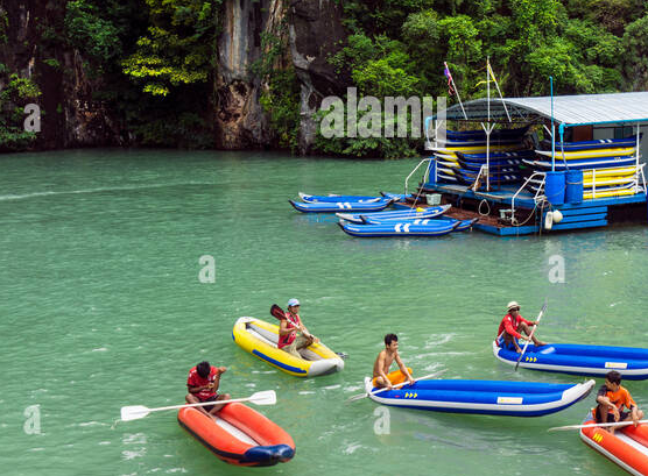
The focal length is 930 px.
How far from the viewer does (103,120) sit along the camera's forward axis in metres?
51.4

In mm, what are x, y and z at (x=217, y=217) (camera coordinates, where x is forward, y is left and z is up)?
(29911, 3353, 695)

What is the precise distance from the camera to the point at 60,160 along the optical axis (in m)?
45.4

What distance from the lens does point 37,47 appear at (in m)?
49.7

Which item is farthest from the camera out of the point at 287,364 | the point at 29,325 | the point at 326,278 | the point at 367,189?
the point at 367,189

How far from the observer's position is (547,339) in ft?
54.5

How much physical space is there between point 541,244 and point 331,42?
846 inches

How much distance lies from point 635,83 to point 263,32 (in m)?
19.4

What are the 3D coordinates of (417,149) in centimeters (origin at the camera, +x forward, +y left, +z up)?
(4600, -469, 442)

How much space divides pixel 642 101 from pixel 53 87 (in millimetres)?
32747

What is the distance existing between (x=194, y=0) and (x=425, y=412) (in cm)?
3766

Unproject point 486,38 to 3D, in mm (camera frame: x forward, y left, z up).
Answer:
(44605, -7943, 9731)

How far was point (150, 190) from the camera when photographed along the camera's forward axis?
35.7 metres

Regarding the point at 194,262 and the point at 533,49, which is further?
the point at 533,49

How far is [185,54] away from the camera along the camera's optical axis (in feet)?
160

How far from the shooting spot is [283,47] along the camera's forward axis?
45.4 m

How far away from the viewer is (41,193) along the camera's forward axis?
114ft

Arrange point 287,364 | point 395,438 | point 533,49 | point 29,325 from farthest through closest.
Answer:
1. point 533,49
2. point 29,325
3. point 287,364
4. point 395,438

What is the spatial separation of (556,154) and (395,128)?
59.9 feet

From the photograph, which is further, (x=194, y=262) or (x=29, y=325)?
(x=194, y=262)

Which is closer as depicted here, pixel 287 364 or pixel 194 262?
pixel 287 364

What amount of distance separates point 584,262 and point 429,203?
25.2 ft

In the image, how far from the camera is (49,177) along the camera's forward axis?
39191 millimetres
